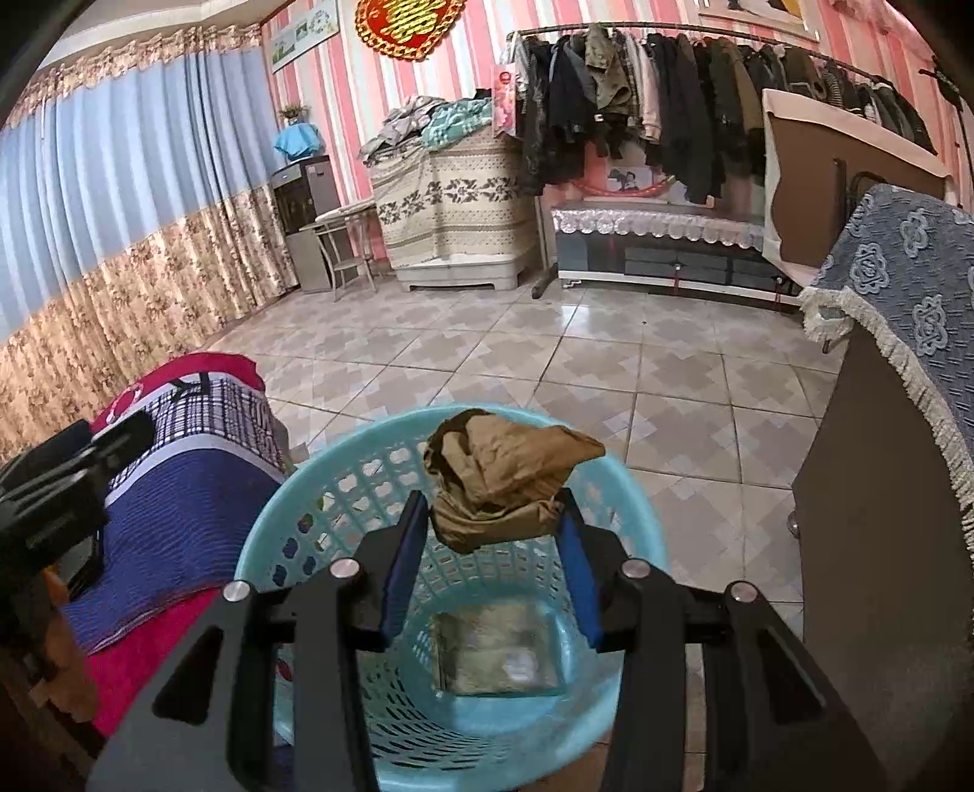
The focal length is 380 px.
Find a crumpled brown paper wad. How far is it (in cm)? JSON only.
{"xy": [506, 476], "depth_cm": 10.5}
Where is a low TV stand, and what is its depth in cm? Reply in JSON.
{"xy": [658, 244], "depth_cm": 147.2}
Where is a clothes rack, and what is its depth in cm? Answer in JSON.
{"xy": [670, 110], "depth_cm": 99.4}
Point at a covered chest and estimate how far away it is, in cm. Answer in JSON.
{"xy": [451, 201], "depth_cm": 164.6}
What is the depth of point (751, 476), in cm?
72.6
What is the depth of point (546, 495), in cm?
10.4
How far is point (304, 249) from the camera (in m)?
2.392
